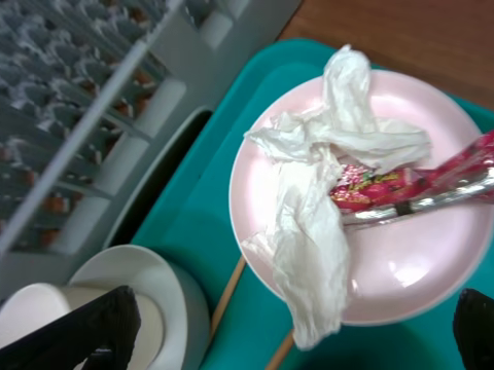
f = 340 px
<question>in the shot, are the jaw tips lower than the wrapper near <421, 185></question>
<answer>yes</answer>
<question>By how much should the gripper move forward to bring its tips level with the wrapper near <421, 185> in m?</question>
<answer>0.115</answer>
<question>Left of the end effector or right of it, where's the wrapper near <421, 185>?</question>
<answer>right</answer>
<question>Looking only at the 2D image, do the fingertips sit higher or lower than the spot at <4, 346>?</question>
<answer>higher</answer>
